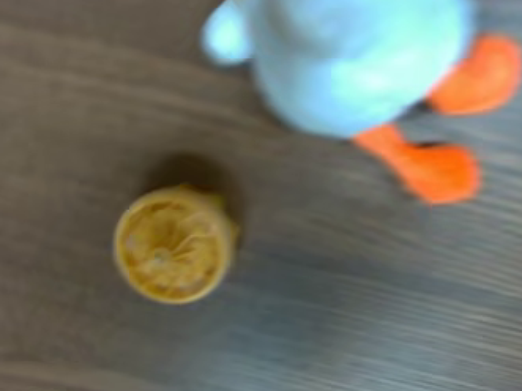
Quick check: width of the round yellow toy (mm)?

Around 51 millimeters.

